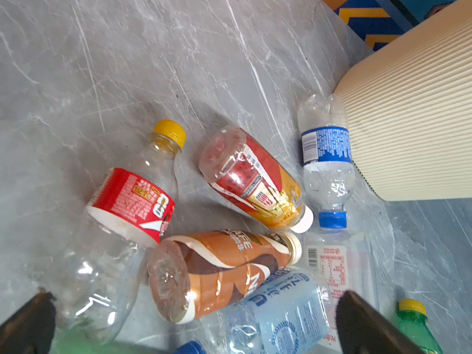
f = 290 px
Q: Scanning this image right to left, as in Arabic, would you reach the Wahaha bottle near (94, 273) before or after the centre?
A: after
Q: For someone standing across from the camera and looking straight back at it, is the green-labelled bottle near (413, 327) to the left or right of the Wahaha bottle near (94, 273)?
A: left
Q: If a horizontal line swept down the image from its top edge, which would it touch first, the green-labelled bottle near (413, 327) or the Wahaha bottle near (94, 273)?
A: the Wahaha bottle
